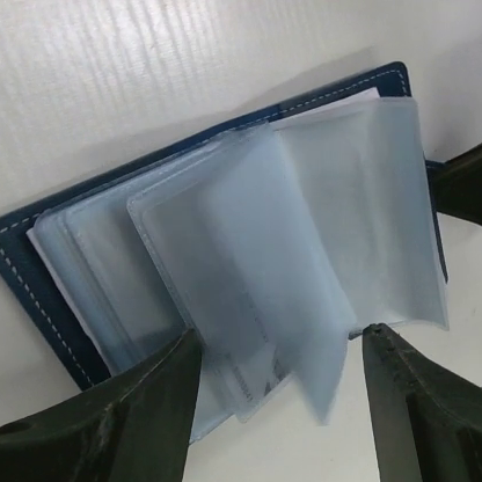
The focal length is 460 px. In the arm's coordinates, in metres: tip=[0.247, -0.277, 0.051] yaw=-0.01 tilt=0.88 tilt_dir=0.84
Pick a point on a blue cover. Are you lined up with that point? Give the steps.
Blue cover: at (5, 242)
Spot straight below the gripper: (264, 323)
Offset right in the image: about -0.070 m
Offset up in the image: about 0.033 m
Image right, in the arm's axes = (cos(yaw), sin(yaw)) = (cos(-0.01), sin(-0.01)) = (1.000, -0.010)
Image up, in the arm's axes = (-sin(yaw), cos(yaw)) = (0.010, 1.000)
Move = offset right * image right + offset up * image up = -0.070 * (1.000, -0.010) + 0.033 * (0.010, 1.000) = (-0.070, 0.034) m
Goal = tip + move = (0.247, -0.277) + (-0.070, 0.034) = (0.177, -0.243) m
Length of the move = sqrt((-0.070)^2 + 0.034^2) = 0.078 m
Lined up (within 0.02 m)? 0.078 >= 0.02, so no
